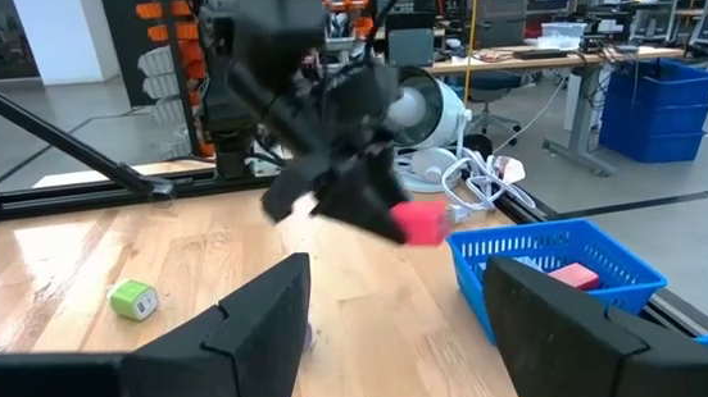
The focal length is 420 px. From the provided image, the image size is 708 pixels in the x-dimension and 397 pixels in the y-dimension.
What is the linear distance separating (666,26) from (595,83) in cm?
402.2

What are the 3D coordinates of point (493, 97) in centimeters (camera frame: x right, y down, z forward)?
(103.1, -74.6, 306.7)

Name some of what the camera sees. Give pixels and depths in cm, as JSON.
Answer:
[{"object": "green block", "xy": [132, 300], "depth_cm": 39.5}]

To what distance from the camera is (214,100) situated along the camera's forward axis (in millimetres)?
589

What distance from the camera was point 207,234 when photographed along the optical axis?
553mm

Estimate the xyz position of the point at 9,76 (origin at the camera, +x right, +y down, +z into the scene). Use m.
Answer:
(-4.050, -1.440, 4.825)

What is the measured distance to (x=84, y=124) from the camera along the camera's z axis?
12.256 ft

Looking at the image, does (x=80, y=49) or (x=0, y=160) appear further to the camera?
(x=80, y=49)

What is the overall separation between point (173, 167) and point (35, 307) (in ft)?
1.194

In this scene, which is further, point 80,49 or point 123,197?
point 80,49

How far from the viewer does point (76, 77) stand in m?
4.953

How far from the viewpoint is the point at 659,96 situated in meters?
2.554

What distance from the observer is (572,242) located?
16.98 inches

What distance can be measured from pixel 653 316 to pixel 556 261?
0.104 metres

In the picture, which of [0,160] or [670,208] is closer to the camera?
[670,208]

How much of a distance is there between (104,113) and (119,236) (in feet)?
13.693

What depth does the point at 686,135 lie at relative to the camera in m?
2.715

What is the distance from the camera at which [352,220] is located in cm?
34.0
